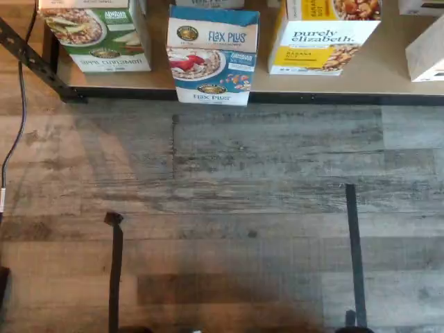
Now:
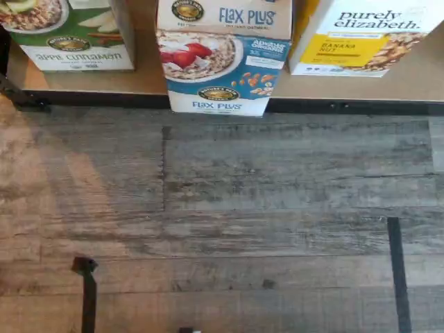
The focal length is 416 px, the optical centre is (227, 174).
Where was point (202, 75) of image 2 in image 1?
[199, 75]
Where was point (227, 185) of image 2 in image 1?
[221, 159]
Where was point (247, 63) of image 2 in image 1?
[229, 67]
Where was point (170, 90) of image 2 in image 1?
[177, 86]
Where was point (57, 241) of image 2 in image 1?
[93, 200]
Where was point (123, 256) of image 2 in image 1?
[143, 212]
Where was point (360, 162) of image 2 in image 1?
[326, 142]
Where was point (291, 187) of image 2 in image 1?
[271, 161]
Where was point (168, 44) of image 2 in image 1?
[174, 56]
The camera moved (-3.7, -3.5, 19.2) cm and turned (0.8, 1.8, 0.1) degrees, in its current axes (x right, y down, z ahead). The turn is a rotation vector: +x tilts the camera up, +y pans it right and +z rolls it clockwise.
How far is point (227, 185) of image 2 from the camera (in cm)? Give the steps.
Match in image 1: (221, 159)
Lens distortion: small
Without the rotation = (221, 159) rotated by (-0.8, -1.8, -0.1) degrees = (208, 165)
Parallax in y = 165 - 185 = -20 px
Pixels from centre = 165 - 174 = -9 px
Depth = (focal length × move down - pixels from centre × move ahead) / parallax = (416 × (-3.5) - (-9) × 19.2) / (-20) = (-1456 - (-172.8)) / (-20) = -1283.2 / (-20) = 64.2 cm
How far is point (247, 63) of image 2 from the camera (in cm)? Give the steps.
Match in image 1: (229, 67)
Lens distortion: small
Without the rotation = (229, 67) rotated by (-0.8, -1.8, -0.1) degrees = (216, 73)
Parallax in x = 216 - 247 = -31 px
Pixels from centre = 216 - 227 = -11 px
Depth = (focal length × move right - pixels from centre × move ahead) / parallax = (416 × (-3.7) - (-11) × 19.2) / (-31) = (-1539.2 - (-211.2)) / (-31) = -1328 / (-31) = 42.8 cm
